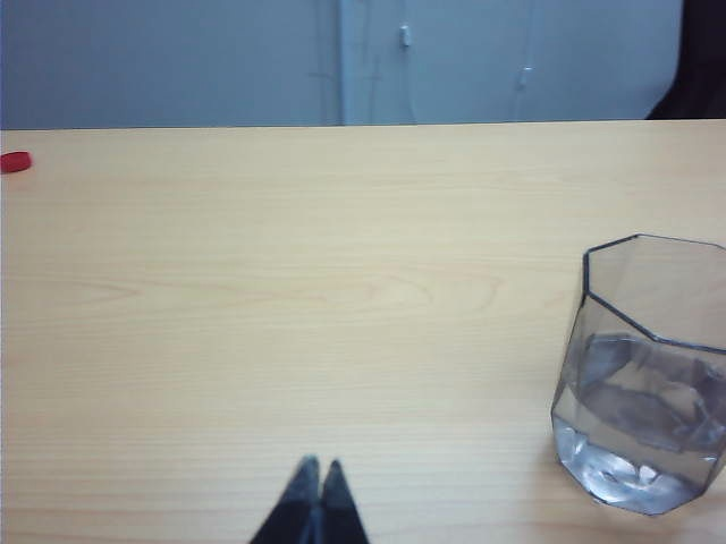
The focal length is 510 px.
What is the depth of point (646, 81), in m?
1.751
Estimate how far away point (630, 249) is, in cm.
22.5
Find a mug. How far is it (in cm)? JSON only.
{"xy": [644, 375], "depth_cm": 18.5}
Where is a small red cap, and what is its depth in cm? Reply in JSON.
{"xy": [15, 161], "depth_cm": 55.9}
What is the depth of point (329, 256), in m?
0.411
